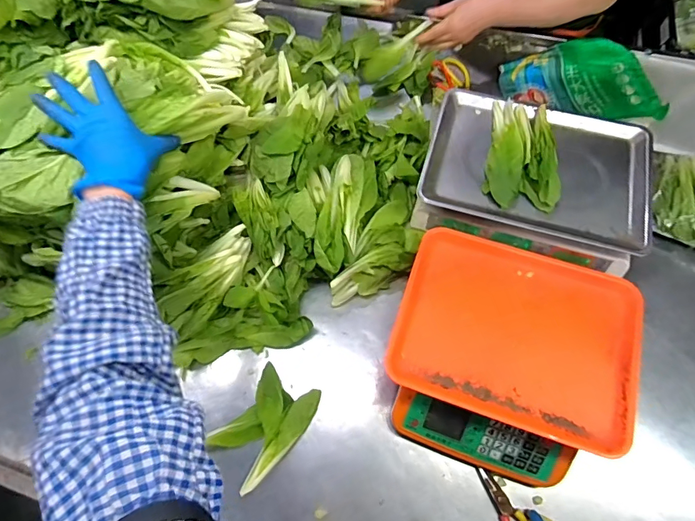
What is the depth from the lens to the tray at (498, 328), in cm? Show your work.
Opposite edges: (398, 307), (639, 376)
Real span across the line of sight ≈ 33.9 cm
Span in pixels = √((639 - 398)² + (376 - 307)²) = 251 px
Focal length ≈ 420 px
Distance = focal length × real span / span in pixels = 420 × 33.9 / 251 = 56.7 cm
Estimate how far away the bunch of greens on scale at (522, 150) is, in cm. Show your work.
Opposite edges: (508, 101), (508, 208)
Real span across the line of sight ≈ 17.2 cm
Span in pixels = 208 - 101 = 107 px
Distance = focal length × real span / span in pixels = 420 × 17.2 / 107 = 67.5 cm
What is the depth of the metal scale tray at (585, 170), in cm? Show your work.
Opposite edges: (430, 142), (650, 193)
Real span across the line of sight ≈ 36.3 cm
Span in pixels = √((650 - 430)² + (193 - 142)²) = 226 px
Distance = focal length × real span / span in pixels = 420 × 36.3 / 226 = 67.5 cm
